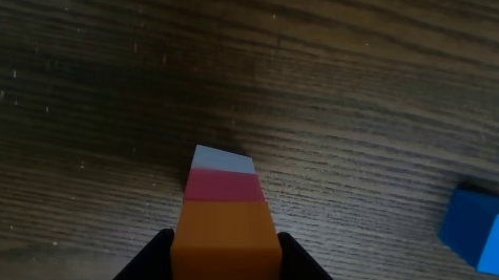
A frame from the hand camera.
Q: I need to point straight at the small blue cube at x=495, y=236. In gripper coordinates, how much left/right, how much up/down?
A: To center the small blue cube at x=495, y=236 on the tool axis, the gripper moves 108 mm right and 25 mm down.
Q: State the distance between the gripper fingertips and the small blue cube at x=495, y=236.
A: About 117 mm from the small blue cube at x=495, y=236.
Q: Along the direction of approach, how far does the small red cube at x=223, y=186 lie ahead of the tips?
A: 23 mm forward.
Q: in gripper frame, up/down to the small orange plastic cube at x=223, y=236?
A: Approximately 14 mm up.
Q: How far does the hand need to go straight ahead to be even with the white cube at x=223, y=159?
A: 52 mm from the fingertips.
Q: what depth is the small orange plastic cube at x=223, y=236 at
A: About 82 mm from the camera.
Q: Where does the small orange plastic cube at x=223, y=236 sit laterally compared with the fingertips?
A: About 1 mm right, I think.
